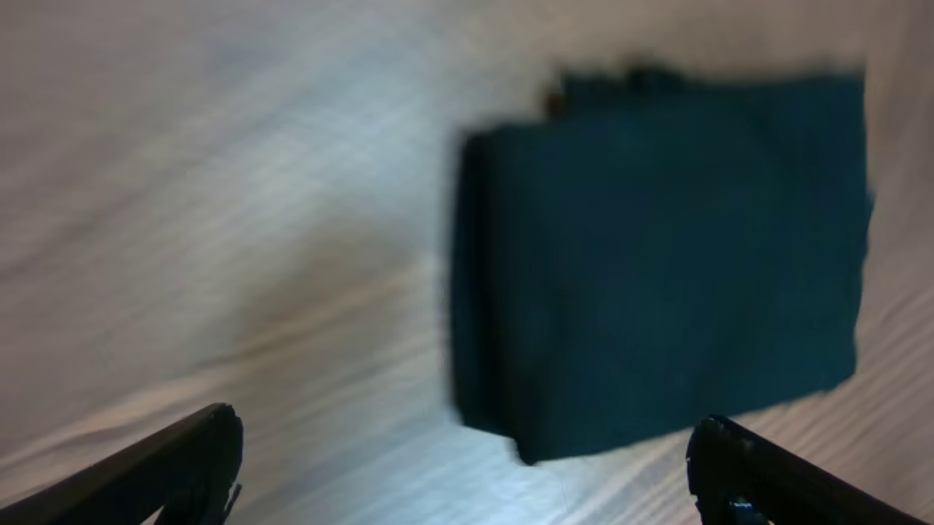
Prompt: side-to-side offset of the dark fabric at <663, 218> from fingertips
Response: Right by 9.7 cm.

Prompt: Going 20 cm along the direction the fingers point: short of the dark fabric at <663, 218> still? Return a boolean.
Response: False

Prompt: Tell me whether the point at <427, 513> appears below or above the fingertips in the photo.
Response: Below.

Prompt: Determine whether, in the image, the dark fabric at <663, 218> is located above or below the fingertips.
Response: Above.

